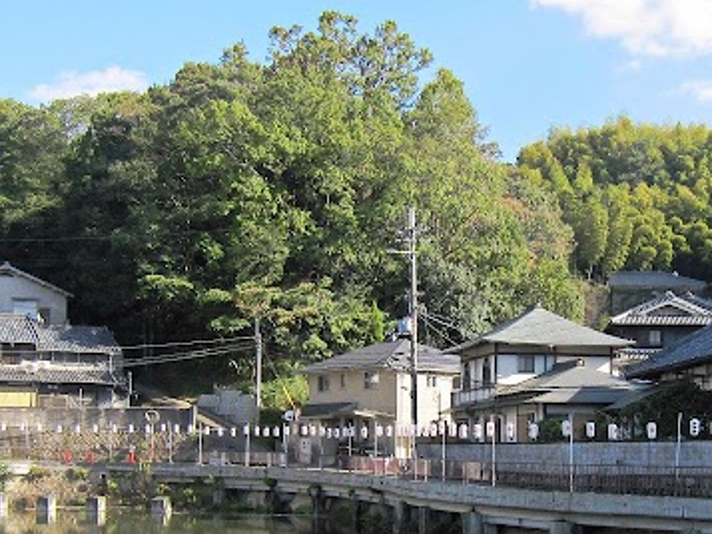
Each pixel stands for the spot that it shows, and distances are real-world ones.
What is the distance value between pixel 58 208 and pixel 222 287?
17123 millimetres

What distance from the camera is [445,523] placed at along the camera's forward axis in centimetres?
3969

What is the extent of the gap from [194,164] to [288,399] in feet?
51.4

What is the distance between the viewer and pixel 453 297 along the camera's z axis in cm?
6477

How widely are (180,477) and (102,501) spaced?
150 inches

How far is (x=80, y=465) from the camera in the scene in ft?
188

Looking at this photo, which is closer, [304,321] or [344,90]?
[304,321]

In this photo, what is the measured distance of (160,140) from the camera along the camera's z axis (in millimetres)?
74697

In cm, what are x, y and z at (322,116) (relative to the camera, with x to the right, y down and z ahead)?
(-191, -896, 7018)

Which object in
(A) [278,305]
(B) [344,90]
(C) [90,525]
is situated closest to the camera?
(C) [90,525]

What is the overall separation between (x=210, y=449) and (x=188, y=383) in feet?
29.0

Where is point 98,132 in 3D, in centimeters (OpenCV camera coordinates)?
(-1677, -868, 7867)

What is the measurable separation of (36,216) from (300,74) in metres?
19.7

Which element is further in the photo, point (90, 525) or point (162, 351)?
point (162, 351)

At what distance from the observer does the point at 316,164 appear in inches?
2711

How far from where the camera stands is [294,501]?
54925 mm

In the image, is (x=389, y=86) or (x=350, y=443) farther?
(x=389, y=86)

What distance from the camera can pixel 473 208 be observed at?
220ft

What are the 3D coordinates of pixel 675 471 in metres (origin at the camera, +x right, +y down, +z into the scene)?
(7.76, 4.95, 26.46)

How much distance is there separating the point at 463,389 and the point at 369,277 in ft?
44.3

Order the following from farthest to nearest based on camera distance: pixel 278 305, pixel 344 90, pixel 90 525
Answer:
pixel 344 90 > pixel 278 305 > pixel 90 525

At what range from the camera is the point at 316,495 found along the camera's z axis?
50.3m

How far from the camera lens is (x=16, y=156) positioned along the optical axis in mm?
80559
